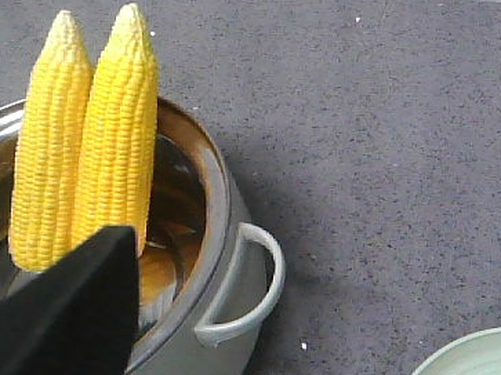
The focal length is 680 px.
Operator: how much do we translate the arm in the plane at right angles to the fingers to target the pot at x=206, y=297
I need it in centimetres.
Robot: 6.7 to the left; 16.2 down
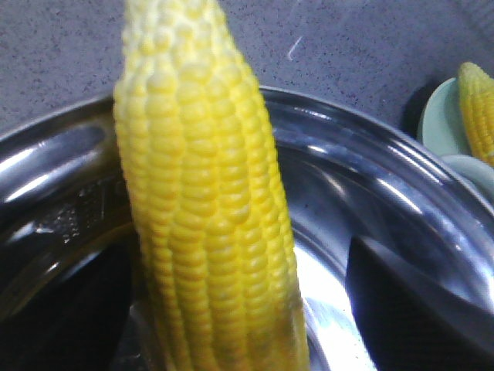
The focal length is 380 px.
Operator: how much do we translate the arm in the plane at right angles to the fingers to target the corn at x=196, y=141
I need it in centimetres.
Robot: 1.0 to the left; 4.8 up
